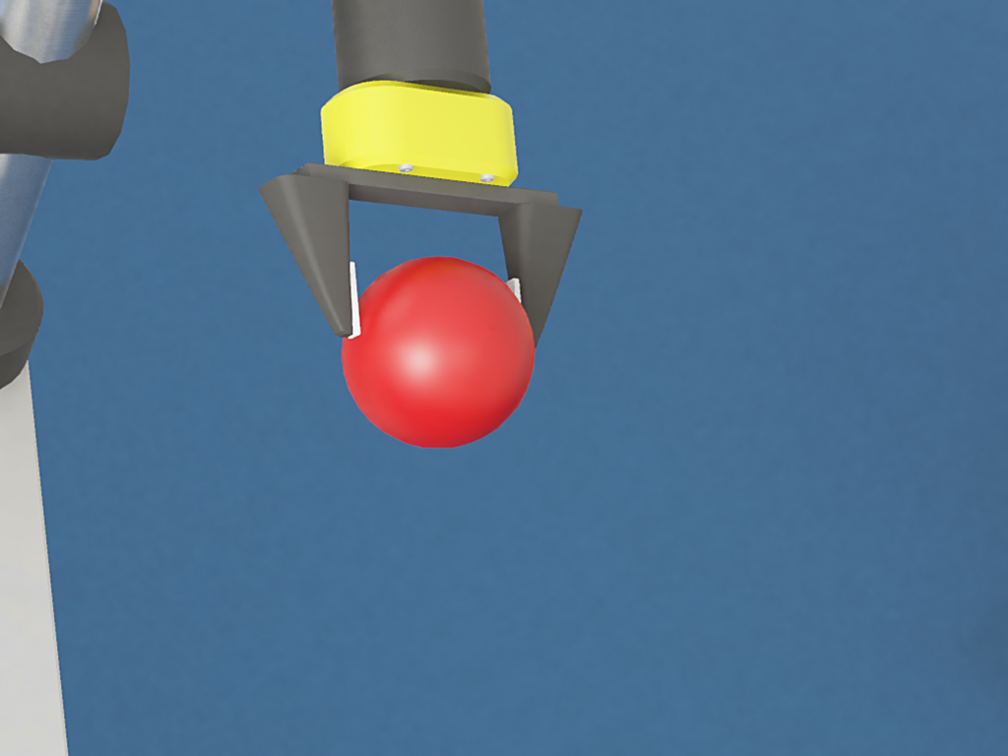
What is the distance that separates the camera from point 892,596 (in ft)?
9.472

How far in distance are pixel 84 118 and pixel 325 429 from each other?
1.322m

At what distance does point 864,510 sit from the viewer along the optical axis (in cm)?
296.2

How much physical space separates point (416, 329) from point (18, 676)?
432 mm

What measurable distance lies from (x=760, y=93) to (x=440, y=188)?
2.317 meters

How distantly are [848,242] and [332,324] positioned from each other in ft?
7.265

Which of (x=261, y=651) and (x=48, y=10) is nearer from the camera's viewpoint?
(x=48, y=10)

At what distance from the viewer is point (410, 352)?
1.082 metres

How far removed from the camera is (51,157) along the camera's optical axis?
148.8 centimetres

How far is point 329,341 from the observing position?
2.860 m

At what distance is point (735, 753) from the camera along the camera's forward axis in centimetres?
266.7

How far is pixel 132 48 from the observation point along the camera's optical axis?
3.066 m

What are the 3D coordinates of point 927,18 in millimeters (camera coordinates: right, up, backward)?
(481, 408, -3647)

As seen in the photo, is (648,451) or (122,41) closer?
(122,41)

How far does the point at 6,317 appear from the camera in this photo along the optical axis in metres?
1.556

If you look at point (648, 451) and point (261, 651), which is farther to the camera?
point (648, 451)

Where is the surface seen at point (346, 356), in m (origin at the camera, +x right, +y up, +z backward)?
(-0.054, 0.007, -1.103)

